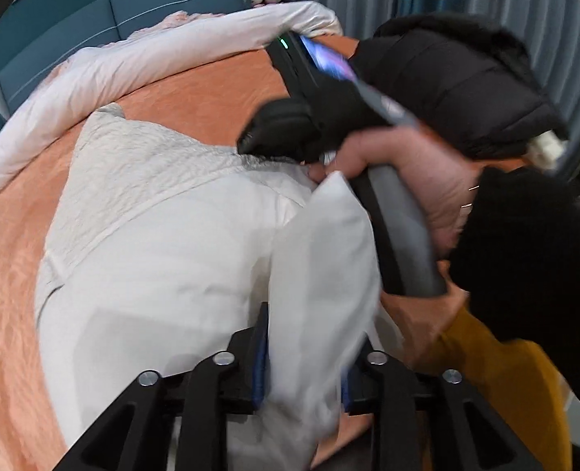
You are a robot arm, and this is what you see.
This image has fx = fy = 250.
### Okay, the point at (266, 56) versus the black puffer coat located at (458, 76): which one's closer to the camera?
The black puffer coat located at (458, 76)

